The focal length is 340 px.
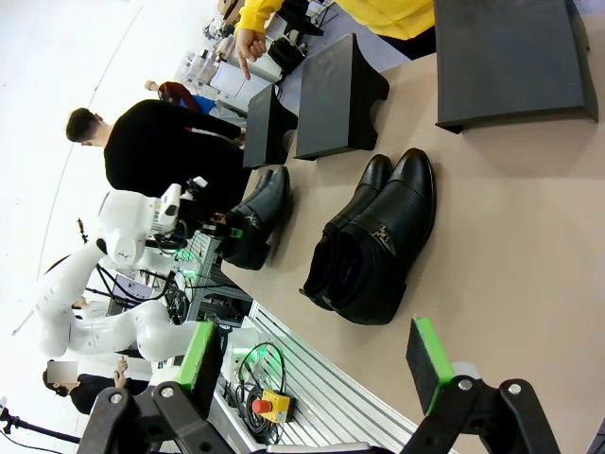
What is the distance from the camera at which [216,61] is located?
159.92 inches

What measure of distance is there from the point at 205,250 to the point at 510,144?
198.1 centimetres

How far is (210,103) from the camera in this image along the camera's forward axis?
4355 millimetres

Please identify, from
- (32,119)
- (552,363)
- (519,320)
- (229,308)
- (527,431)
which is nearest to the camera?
(527,431)

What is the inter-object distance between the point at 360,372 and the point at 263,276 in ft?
1.50

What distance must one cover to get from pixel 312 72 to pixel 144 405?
0.79 meters

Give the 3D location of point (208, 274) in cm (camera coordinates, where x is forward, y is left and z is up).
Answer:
(209.5, 60.1, -26.1)

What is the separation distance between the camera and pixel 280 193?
2.731ft

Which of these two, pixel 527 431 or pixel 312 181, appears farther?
pixel 312 181

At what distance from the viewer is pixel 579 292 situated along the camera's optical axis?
0.843ft

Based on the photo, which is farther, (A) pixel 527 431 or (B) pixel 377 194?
(B) pixel 377 194

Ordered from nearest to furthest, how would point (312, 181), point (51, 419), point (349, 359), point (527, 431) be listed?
point (527, 431)
point (349, 359)
point (312, 181)
point (51, 419)

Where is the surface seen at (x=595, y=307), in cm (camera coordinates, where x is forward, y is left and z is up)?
(23.8, -28.1, -7.2)

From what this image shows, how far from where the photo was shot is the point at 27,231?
3451mm

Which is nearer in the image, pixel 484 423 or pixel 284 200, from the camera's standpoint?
pixel 484 423

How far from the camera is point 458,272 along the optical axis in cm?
40.2

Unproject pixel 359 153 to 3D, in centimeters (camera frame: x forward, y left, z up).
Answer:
(67.8, -11.4, 16.2)

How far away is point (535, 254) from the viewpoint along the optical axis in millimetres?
315

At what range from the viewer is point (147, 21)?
371.0 centimetres

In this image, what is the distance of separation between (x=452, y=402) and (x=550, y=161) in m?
0.36

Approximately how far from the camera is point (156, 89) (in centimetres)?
397.4

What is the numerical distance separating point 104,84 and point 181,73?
3.661ft

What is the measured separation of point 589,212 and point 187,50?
4.97m
